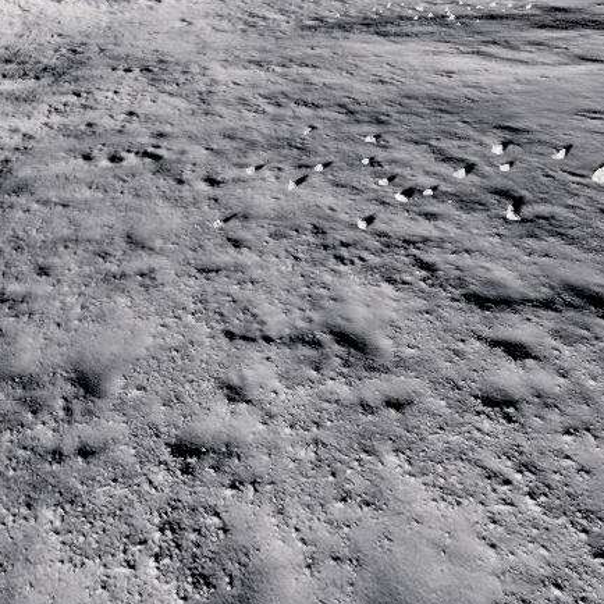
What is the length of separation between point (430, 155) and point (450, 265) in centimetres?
519

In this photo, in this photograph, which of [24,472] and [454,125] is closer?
[24,472]

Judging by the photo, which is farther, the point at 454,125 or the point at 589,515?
the point at 454,125

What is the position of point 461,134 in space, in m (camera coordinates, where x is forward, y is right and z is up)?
(13.03, 4.68, 4.82)

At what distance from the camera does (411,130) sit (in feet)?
44.8

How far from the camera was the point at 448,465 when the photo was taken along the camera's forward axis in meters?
5.06

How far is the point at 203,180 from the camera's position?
1238 cm

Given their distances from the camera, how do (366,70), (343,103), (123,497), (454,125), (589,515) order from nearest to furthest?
1. (589,515)
2. (123,497)
3. (454,125)
4. (343,103)
5. (366,70)

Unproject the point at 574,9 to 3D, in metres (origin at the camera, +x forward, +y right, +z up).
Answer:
(25.83, 15.67, 16.67)

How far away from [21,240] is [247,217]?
17.4 ft

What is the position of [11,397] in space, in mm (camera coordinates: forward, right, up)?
(6873, -4343, -1463)

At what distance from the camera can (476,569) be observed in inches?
164

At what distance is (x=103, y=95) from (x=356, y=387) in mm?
19217

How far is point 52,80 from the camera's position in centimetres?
2287

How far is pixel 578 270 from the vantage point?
7.62 metres

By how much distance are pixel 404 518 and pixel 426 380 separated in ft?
6.64

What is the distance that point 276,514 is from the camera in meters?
4.88

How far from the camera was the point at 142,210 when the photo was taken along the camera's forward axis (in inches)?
447

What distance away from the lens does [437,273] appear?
8.01 metres

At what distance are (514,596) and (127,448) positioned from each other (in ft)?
15.6

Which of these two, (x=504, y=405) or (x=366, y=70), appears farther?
(x=366, y=70)

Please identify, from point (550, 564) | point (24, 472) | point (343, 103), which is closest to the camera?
point (550, 564)

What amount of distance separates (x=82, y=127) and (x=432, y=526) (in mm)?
17671
